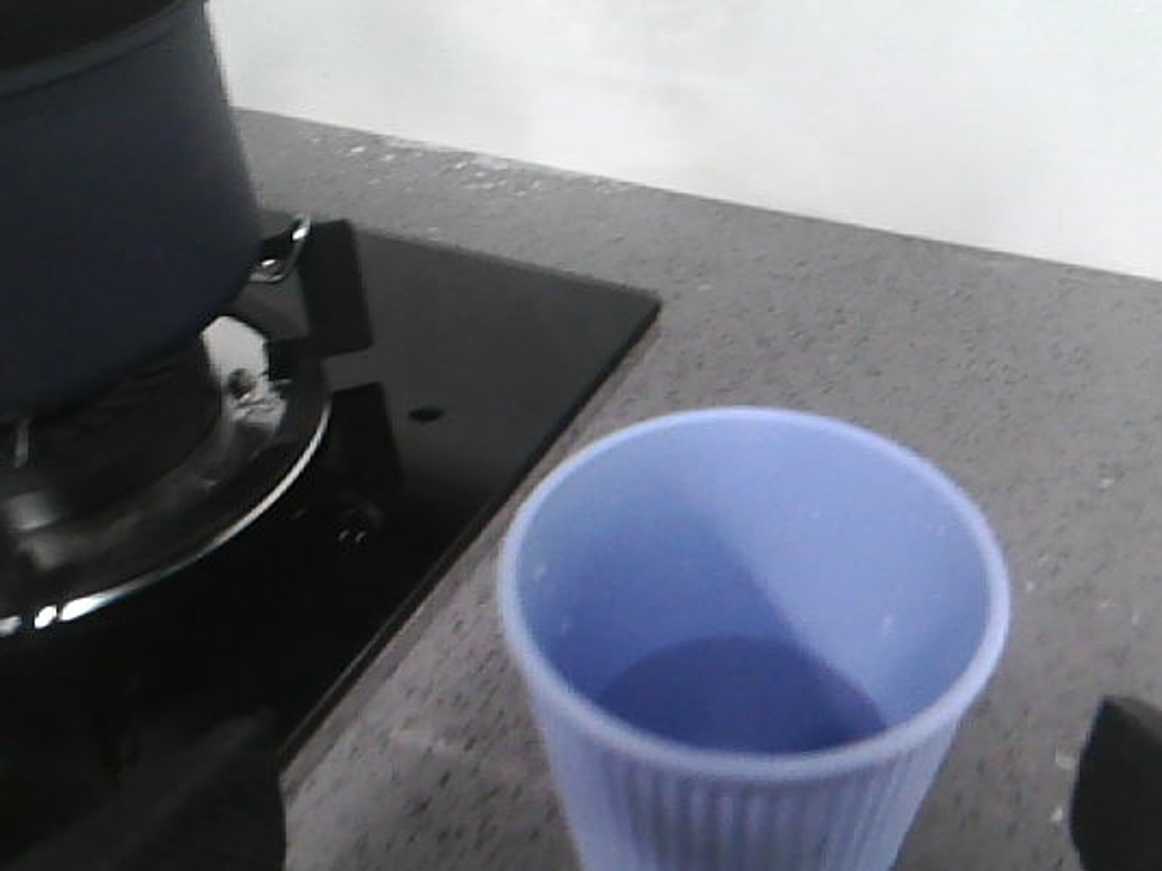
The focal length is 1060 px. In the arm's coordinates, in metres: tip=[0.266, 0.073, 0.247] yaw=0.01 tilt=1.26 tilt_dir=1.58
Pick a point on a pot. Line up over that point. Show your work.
Pot: pixel (124, 232)
Going straight down, the gripper lands: below the image
Gap right in the image ≈ -0.134 m
Gap up in the image ≈ 0.173 m
Image right, in the arm's axes = (cos(yaw), sin(yaw)) = (cos(0.01), sin(0.01)) = (1.000, 0.010)
Image up, in the arm's axes = (-sin(yaw), cos(yaw)) = (-0.010, 1.000)
Move = gap right × image right + gap up × image up = -0.134 × (1.000, 0.010) + 0.173 × (-0.010, 1.000) = (-0.136, 0.172) m
Goal = tip + move = (0.266, 0.073) + (-0.136, 0.172) = (0.130, 0.245) m
Distance to move = √((-0.136)² + 0.172²) = 0.219 m
Lined up before moving (within 0.02 m)? 0.219 ≥ 0.02, so no
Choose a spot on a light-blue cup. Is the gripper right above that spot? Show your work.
Light-blue cup: pixel (755, 596)
Going straight down, the gripper lands: below the image
Gap right in the image ≈ 0.015 m
Gap up in the image ≈ 0.091 m
Image right, in the arm's axes = (cos(yaw), sin(yaw)) = (cos(0.01), sin(0.01)) = (1.000, 0.010)
Image up, in the arm's axes = (-sin(yaw), cos(yaw)) = (-0.010, 1.000)
Move = gap right × image right + gap up × image up = 0.015 × (1.000, 0.010) + 0.091 × (-0.010, 1.000) = (0.014, 0.091) m
Goal = tip + move = (0.266, 0.073) + (0.014, 0.091) = (0.280, 0.164) m
Distance to move = √(0.014² + 0.091²) = 0.092 m
Lined up (within 0.02 m)? 0.092 ≥ 0.02, so no
